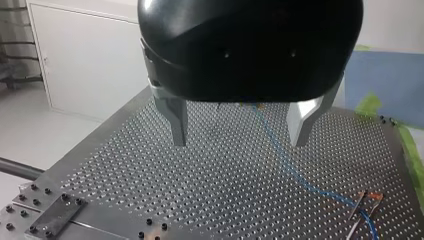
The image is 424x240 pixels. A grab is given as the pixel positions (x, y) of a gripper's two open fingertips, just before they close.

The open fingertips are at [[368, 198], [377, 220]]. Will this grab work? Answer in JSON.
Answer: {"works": true}

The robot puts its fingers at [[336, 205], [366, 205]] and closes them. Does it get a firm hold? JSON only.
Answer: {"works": false, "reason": "finger_hits_object"}

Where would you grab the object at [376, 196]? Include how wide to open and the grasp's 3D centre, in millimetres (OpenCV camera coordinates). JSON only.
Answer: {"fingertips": [[350, 207], [380, 206]], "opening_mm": 51, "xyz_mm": [228, 119, 464]}

